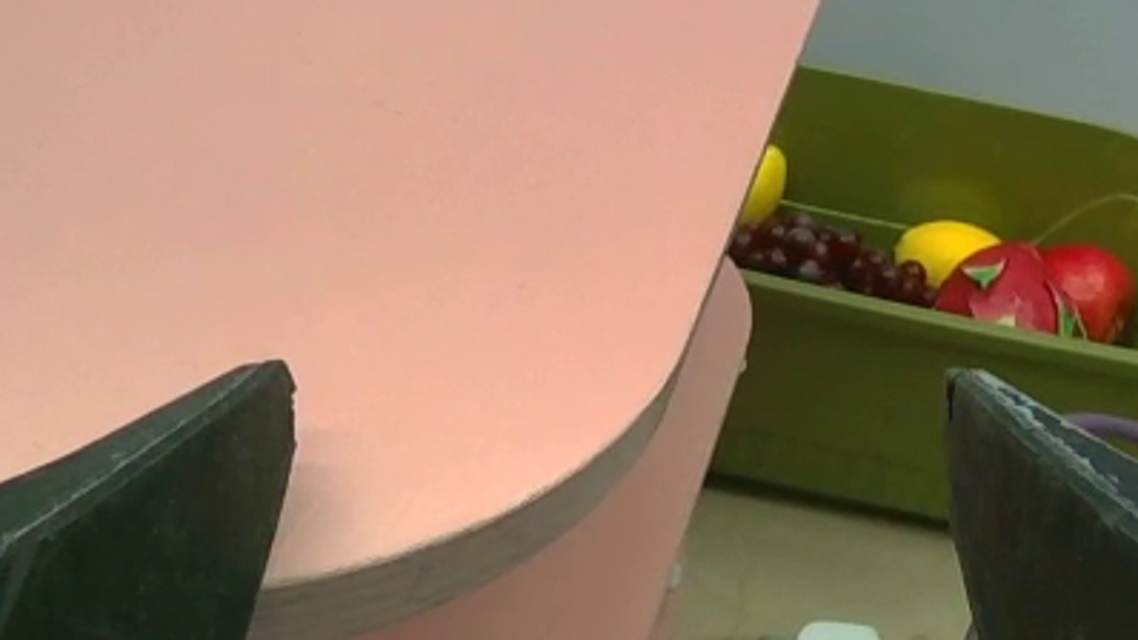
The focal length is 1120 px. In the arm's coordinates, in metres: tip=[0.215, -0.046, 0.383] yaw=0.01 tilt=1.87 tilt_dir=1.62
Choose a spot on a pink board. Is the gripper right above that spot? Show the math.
Pink board: at (398, 112)
Where the gripper would land: (595, 500)
Offset right in the image ≈ -0.047 m
Offset up in the image ≈ 0.099 m
Image right, in the arm's axes = (cos(yaw), sin(yaw)) = (cos(0.01), sin(0.01)) = (1.000, 0.010)
Image up, in the arm's axes = (-sin(yaw), cos(yaw)) = (-0.010, 1.000)
Move = offset right * image right + offset up * image up = -0.047 * (1.000, 0.010) + 0.099 * (-0.010, 1.000) = (-0.048, 0.099) m
Target = tip + move = (0.215, -0.046) + (-0.048, 0.099) = (0.167, 0.053) m
Distance to move = sqrt((-0.048)^2 + 0.099^2) = 0.110 m
Lined up (within 0.02 m)? 0.110 >= 0.02, so no
